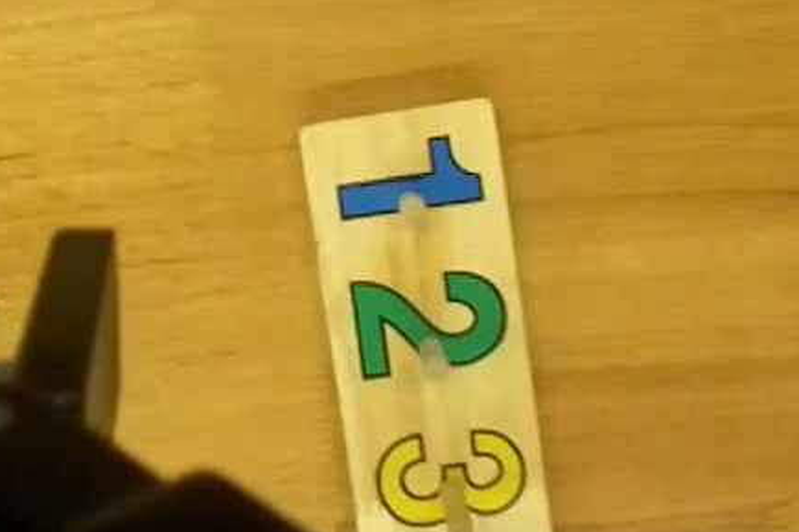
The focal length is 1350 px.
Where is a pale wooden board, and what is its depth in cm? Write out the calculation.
Location: (435, 420)
Endpoints: (330, 360), (525, 331)
Size in the image = √((525 − 330)² + (360 − 331)²) = 197 px
Actual size ≈ 5.5 cm
Distance from the camera = focal length × actual size ÷ size in the image = 1350 × 5.5 ÷ 197 = 37.7 cm
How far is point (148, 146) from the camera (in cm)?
38.4
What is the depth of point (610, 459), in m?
0.385
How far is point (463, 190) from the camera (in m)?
0.374
